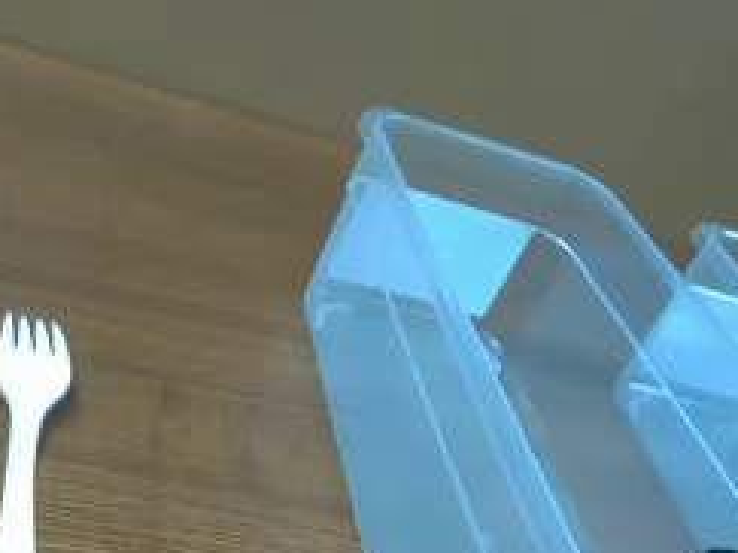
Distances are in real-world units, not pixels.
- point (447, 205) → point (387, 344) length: 4.5 inches.
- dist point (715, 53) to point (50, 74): 16.8 inches.
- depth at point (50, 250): 16.5 inches.
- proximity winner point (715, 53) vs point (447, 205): Point (447, 205).
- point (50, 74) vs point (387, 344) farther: Point (50, 74).
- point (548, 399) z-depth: 19.7 inches.
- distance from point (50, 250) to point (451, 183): 7.3 inches.
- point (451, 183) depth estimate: 18.3 inches.
